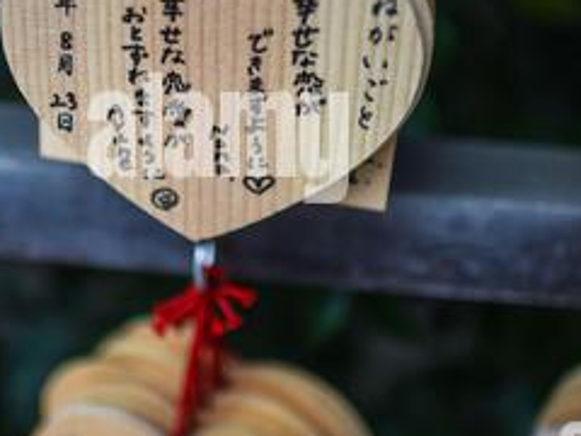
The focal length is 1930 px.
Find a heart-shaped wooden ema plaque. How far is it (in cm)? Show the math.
Location: (211, 49)
Opposite edges: (3, 30), (420, 73)
Apparent size = √((420 - 3)² + (73 - 30)²) = 419 px
Actual size ≈ 9.6 cm
Distance = focal length × actual size / apparent size = 1930 × 9.6 / 419 = 44.2 cm
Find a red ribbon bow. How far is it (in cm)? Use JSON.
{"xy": [206, 335], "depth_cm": 52.1}
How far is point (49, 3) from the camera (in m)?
0.44
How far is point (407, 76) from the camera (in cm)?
43.1
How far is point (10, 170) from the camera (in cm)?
53.3
